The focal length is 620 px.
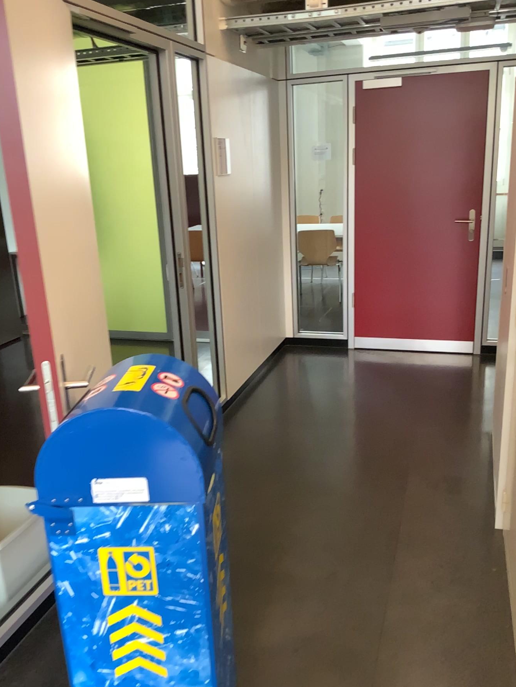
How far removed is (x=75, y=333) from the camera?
6.13 ft

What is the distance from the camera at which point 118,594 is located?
4.81 ft

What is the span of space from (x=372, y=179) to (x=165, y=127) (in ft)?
7.18

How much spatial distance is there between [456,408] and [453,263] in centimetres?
140

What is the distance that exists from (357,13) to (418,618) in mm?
3059

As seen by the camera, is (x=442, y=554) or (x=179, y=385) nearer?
(x=179, y=385)

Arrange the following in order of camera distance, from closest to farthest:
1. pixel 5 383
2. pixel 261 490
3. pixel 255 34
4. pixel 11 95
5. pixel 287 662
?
pixel 11 95
pixel 287 662
pixel 5 383
pixel 261 490
pixel 255 34

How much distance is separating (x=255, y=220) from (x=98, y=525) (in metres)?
3.40

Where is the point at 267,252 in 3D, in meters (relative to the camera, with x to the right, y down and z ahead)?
(0.07, -0.70, 4.72)

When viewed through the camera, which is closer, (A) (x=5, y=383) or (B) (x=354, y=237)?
(A) (x=5, y=383)

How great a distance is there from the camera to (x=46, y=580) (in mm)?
2319

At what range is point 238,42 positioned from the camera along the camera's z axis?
4.03 m

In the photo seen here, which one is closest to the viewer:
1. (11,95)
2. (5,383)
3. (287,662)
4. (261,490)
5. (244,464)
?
(11,95)

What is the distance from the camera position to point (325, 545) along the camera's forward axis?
102 inches

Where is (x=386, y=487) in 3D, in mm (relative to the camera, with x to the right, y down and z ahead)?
(624, 700, 3020)

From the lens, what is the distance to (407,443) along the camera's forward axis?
3.47 m

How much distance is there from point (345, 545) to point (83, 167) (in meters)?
1.79

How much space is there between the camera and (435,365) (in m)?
4.72

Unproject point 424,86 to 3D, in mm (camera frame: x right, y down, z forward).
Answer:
(1210, -1871, 4493)

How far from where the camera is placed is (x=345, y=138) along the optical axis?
4.76m

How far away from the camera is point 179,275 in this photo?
3.32 m

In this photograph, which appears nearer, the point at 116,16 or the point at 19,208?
the point at 19,208

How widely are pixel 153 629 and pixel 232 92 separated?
3.46 metres
